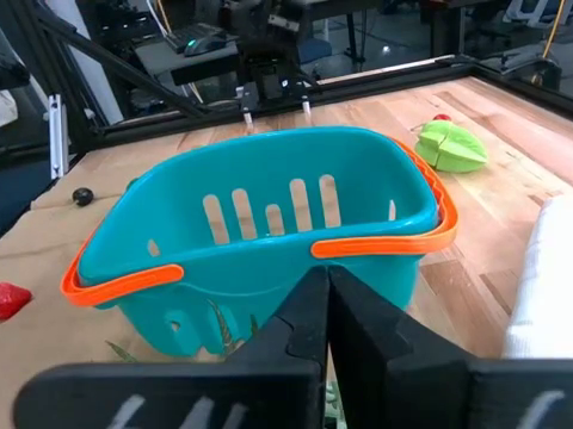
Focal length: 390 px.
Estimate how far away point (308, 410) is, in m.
0.037
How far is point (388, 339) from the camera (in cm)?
6.5
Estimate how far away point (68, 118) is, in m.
0.700
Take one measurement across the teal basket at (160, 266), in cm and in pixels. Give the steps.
Real span: about 22.9 cm
Opposite edges: (62, 287), (444, 191)
Span in pixels = sqrt((444 - 62)^2 + (287 - 191)^2) = 394 px
